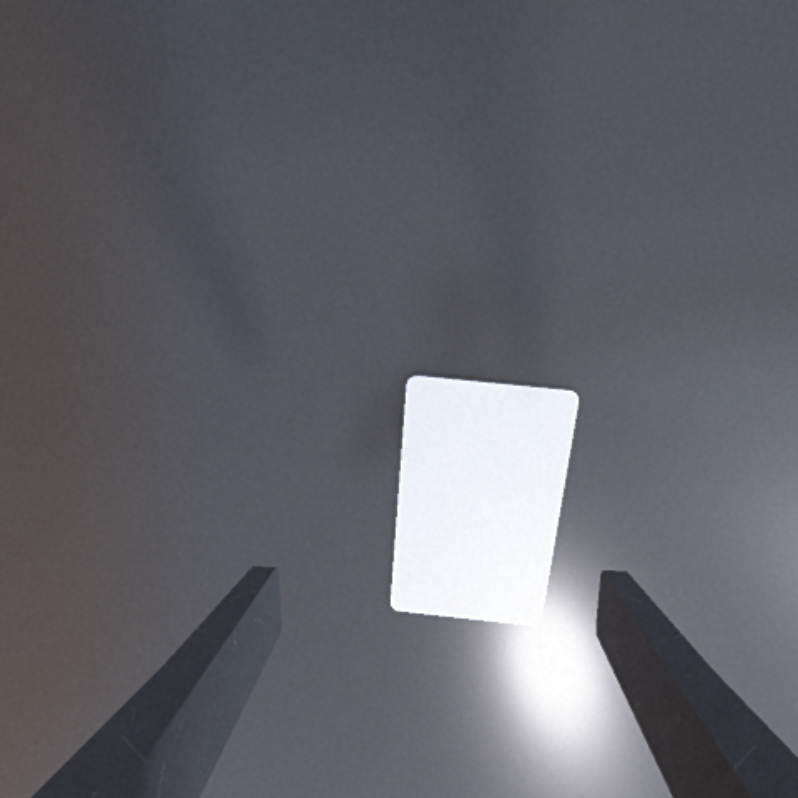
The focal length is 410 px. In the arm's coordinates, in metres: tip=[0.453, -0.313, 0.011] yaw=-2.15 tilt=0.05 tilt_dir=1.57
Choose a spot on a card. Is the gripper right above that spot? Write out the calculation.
Card: pixel (479, 497)
Spot straight below the gripper: (444, 508)
Error right in the picture ≈ 0.011 m
Error up in the picture ≈ 0.005 m
Picture right, in the arm's axes = (cos(yaw), sin(yaw)) = (cos(-2.15), sin(-2.15)) = (-0.547, -0.837)
Picture up, in the arm's axes = (-sin(yaw), cos(yaw)) = (0.837, -0.547)
Move = error right × picture right + error up × picture up = 0.011 × (-0.547, -0.837) + 0.005 × (0.837, -0.547) = (-0.002, -0.012) m
Target = tip + move = (0.453, -0.313) + (-0.002, -0.012) = (0.451, -0.325) m
Distance to move = √((-0.002)² + (-0.012)²) = 0.012 m
Lined up (within 0.02 m)? 0.012 < 0.02, so yes
